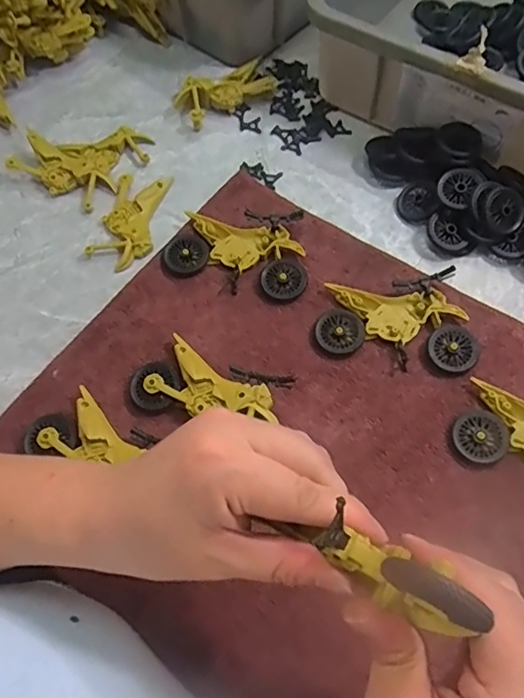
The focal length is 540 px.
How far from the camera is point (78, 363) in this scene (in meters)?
0.413

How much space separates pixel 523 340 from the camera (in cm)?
41.1

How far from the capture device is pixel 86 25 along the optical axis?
57.1 cm

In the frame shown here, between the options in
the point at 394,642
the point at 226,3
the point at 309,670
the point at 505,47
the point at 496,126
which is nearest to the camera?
the point at 394,642

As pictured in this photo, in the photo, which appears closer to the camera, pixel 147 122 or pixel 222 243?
pixel 222 243

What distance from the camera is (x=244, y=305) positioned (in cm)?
43.0

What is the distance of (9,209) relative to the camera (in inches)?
19.48

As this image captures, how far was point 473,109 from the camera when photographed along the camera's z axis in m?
0.442

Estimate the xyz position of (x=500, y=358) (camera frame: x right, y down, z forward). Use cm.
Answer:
(17.9, 0.7, 40.3)

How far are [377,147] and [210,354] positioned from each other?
0.831ft

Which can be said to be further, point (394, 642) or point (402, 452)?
point (402, 452)

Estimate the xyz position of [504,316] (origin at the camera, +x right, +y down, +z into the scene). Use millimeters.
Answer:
(193, -26, 427)

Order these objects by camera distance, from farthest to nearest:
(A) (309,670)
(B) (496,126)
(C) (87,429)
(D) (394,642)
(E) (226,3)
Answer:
1. (E) (226,3)
2. (B) (496,126)
3. (C) (87,429)
4. (A) (309,670)
5. (D) (394,642)

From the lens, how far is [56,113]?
55.3 centimetres

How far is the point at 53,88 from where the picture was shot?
57.6cm

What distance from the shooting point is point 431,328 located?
41.0cm

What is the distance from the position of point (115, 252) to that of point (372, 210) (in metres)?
0.230

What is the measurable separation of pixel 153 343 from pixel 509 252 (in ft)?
0.988

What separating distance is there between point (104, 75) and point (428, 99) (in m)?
0.342

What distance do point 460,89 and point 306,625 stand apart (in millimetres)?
413

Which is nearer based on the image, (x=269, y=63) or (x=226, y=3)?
(x=226, y=3)

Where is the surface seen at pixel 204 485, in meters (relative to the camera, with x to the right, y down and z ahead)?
(-0.022, 0.052, 0.203)

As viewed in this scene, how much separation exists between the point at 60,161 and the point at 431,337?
36.7cm
